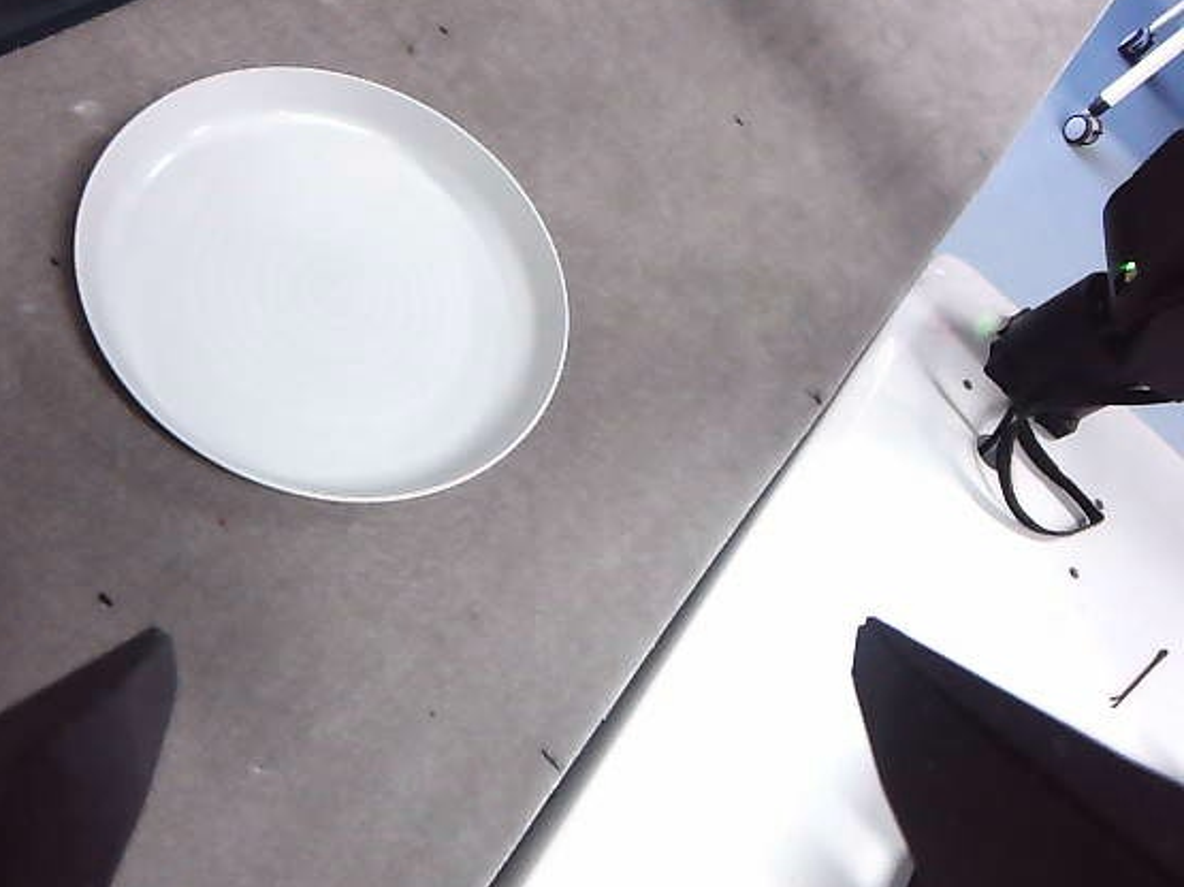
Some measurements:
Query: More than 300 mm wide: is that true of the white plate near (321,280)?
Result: nope
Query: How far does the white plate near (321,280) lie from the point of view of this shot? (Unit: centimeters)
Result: 38.2 cm
